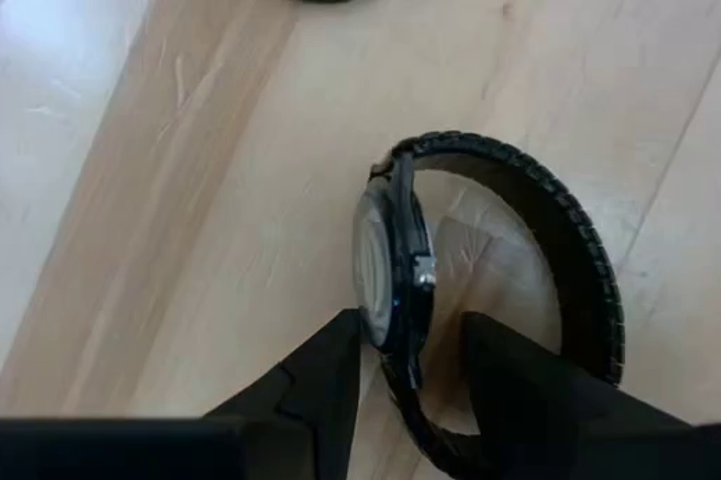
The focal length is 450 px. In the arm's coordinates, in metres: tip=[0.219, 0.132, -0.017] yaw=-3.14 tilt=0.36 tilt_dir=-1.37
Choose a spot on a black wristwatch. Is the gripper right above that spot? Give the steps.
Black wristwatch: pixel (482, 300)
Where the gripper would land: (414, 329)
Error right in the image ≈ 0.016 m
Error up in the image ≈ 0.007 m
Image right, in the arm's axes = (cos(yaw), sin(yaw)) = (cos(-3.14), sin(-3.14)) = (-1.000, -0.002)
Image up, in the arm's axes = (-sin(yaw), cos(yaw)) = (0.002, -1.000)
Move = error right × image right + error up × image up = 0.016 × (-1.000, -0.002) + 0.007 × (0.002, -1.000) = (-0.016, -0.007) m
Target = tip + move = (0.219, 0.132) + (-0.016, -0.007) = (0.203, 0.125) m
Length of the move = √((-0.016)² + (-0.007)²) = 0.017 m
Lined up (within 0.02 m)? 0.017 < 0.02, so yes
